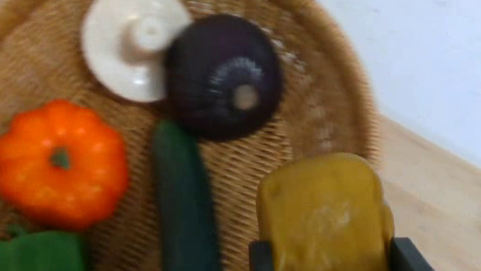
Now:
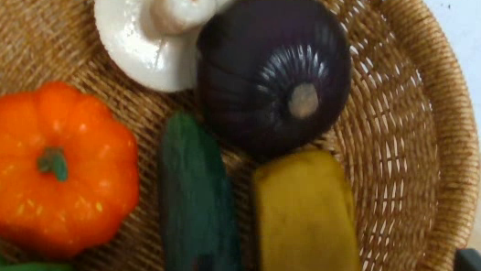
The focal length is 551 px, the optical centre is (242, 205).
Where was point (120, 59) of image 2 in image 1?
[106, 80]
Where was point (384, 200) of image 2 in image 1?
hidden
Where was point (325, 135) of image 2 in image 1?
[272, 124]
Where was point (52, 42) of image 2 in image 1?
[54, 71]
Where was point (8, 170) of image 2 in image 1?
[29, 166]
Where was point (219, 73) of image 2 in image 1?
[180, 82]
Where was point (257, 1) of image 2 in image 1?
[203, 26]
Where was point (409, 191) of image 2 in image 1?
hidden
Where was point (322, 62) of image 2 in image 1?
[257, 68]
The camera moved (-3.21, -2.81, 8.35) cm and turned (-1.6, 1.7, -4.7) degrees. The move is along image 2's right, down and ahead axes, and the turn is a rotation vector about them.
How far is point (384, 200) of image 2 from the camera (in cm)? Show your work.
Match in image 1: hidden, so can't triangulate
Estimated depth ≈ 30.9 cm
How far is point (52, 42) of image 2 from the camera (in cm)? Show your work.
Match in image 1: (54, 71)
Lens distortion: small
Corrected for the turn = (54, 71) rotated by (1.6, -1.7, 4.7) degrees = (47, 37)
Parallax in x = 47 − 52 = -5 px, too small to triangulate
Estimated depth ≈ 30.8 cm
